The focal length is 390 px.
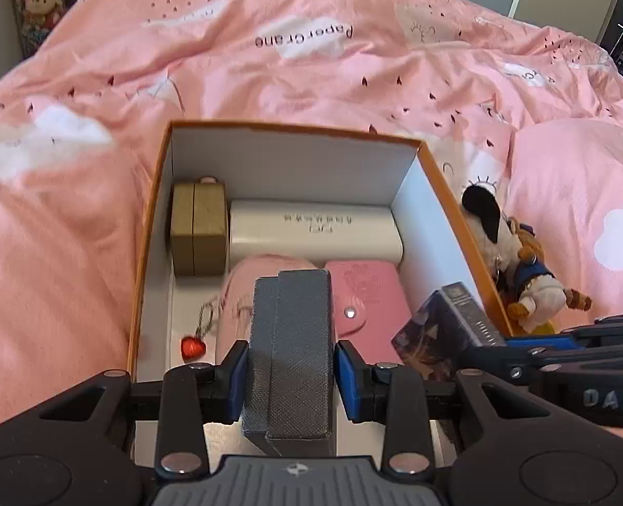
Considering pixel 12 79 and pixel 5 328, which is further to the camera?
pixel 12 79

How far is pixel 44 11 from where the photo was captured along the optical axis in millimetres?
1223

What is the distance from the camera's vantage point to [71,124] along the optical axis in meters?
0.33

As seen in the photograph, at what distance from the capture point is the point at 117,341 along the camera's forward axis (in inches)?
8.32

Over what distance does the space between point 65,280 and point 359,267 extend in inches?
9.25

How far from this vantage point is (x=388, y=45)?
2.068 feet

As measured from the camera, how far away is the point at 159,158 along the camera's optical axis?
0.24 metres

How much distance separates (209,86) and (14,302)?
39.6cm

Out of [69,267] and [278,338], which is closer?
[278,338]

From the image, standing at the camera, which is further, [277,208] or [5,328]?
[277,208]

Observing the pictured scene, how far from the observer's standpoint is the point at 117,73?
47.5cm

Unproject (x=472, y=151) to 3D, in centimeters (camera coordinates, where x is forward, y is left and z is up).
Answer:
(48.7, -22.0, 13.8)

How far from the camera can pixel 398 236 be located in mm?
359

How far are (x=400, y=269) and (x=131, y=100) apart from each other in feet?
1.24

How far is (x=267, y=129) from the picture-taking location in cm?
28.4

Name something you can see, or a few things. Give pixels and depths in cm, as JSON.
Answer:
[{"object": "pink bed", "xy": [36, 222], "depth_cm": 21.3}, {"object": "orange box", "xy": [150, 243], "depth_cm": 20.8}, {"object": "grey box", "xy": [290, 357], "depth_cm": 13.6}]

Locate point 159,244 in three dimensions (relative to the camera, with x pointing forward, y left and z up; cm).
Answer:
(24.7, 10.2, 0.6)

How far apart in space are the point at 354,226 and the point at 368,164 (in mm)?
58
